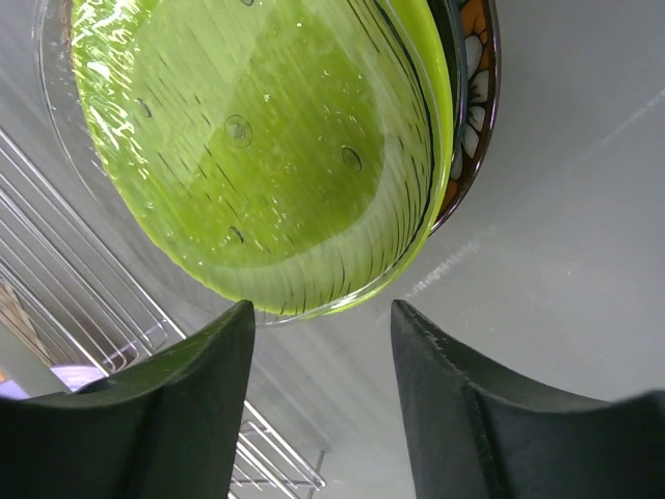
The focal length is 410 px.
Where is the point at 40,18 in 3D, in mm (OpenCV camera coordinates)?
(-160, -128, 220)

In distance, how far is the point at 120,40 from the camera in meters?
0.149

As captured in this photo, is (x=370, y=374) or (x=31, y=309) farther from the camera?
(x=31, y=309)

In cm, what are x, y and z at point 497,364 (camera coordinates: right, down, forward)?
(3.6, 2.5, 8.9)

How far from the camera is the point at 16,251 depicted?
0.397 m

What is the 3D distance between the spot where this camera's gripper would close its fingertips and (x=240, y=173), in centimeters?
6.1

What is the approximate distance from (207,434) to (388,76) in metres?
0.100

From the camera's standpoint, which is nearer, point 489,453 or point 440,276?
point 489,453

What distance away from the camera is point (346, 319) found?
236 mm

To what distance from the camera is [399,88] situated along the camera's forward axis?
4.30 inches

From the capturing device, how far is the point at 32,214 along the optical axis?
0.341 meters

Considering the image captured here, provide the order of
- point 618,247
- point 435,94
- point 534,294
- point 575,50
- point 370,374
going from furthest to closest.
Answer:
point 370,374 > point 534,294 > point 618,247 > point 575,50 > point 435,94

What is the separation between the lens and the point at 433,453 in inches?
3.45

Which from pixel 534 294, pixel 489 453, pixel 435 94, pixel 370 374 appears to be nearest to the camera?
pixel 489 453

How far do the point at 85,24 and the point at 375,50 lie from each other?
114 mm

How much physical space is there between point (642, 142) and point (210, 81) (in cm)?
14.7

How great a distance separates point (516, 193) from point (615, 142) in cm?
3.5

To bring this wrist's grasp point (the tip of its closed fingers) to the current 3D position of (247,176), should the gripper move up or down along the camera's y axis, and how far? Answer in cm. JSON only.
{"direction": "up", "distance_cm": 5.0}

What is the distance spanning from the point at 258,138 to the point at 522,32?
0.308 ft

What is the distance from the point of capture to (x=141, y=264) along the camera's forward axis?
11.97 inches

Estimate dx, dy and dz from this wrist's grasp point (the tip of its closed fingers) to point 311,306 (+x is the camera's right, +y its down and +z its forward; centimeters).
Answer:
(-0.5, 0.1, 1.2)

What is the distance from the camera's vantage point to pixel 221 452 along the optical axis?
101mm

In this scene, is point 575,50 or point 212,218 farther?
point 212,218

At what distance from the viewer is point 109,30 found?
14.8 centimetres

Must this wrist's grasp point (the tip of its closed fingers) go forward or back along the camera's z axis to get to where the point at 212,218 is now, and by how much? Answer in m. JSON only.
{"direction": "forward", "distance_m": 0.028}

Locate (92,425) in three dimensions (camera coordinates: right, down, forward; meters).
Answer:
(-0.028, 0.020, 0.046)

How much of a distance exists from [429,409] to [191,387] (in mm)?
52
